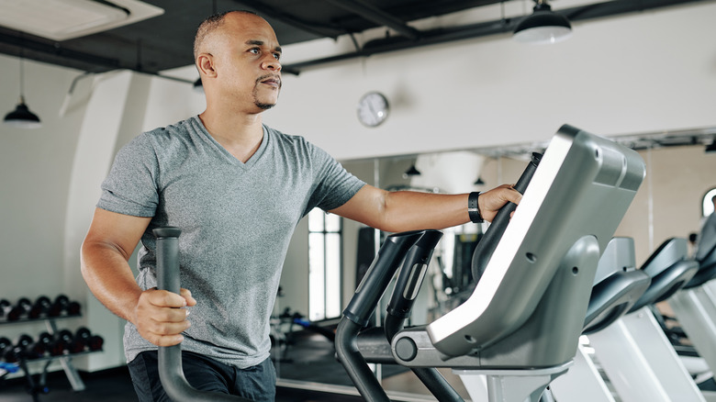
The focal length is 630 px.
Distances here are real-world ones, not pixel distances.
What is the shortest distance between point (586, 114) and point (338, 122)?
2094 millimetres

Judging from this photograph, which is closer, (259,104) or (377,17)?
(259,104)

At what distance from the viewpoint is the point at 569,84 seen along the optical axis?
457 cm

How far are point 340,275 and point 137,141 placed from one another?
169 inches

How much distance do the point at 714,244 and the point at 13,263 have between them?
5927 millimetres

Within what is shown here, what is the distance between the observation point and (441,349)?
97 cm

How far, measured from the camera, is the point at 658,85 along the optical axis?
4270 mm

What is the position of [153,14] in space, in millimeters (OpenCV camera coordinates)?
(-1442, -1319, 4480)

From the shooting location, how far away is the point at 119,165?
1340 mm

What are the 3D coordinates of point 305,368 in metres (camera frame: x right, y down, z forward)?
(-0.48, 1.51, 5.73)

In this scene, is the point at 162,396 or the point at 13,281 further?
the point at 13,281

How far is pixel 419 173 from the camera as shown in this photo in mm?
5203

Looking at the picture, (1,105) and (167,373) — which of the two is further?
(1,105)

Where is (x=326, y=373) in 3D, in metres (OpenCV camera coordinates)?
(-0.28, 1.54, 5.68)

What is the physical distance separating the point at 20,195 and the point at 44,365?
1.68 metres

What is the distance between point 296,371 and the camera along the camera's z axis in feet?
18.9

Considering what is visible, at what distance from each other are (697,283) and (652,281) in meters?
0.65

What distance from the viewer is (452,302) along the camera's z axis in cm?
510

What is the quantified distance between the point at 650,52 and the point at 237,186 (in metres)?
3.76

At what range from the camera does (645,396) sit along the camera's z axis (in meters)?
2.41

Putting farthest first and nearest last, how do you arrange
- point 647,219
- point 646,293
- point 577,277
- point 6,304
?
point 6,304 > point 647,219 > point 646,293 > point 577,277

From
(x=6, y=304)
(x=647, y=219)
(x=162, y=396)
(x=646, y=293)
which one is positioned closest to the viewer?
(x=162, y=396)

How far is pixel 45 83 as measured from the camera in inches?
255
